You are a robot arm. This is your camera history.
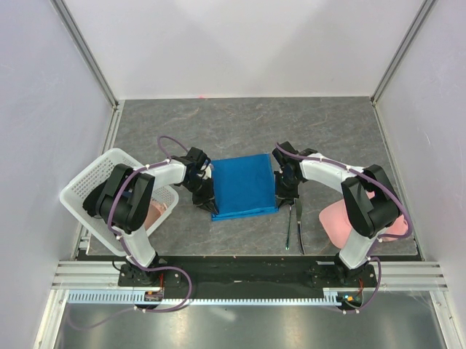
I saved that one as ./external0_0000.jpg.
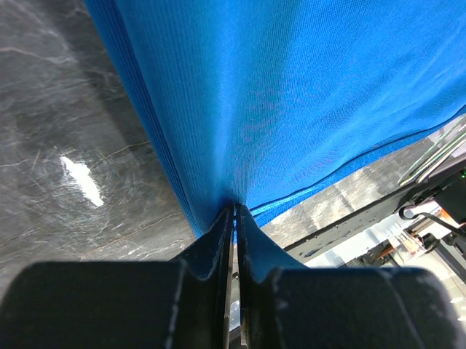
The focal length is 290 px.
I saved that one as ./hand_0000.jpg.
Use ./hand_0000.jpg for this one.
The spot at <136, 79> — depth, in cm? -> I'd estimate 6.7 cm.
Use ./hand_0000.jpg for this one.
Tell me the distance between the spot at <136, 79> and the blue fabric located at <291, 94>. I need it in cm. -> Best guess: 5.4 cm.
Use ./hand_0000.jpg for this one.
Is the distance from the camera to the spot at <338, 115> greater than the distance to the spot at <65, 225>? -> Yes
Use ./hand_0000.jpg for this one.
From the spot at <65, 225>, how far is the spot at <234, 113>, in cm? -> I get 7.0 cm.
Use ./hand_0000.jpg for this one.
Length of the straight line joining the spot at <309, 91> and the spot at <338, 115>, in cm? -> Close to 3.0 cm.
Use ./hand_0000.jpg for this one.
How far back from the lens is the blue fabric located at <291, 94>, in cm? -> The depth is 10.0 cm.
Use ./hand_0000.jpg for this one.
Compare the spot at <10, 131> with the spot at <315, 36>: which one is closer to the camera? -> The spot at <10, 131>, it seems.
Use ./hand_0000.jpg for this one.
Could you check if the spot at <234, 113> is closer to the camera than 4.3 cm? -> No
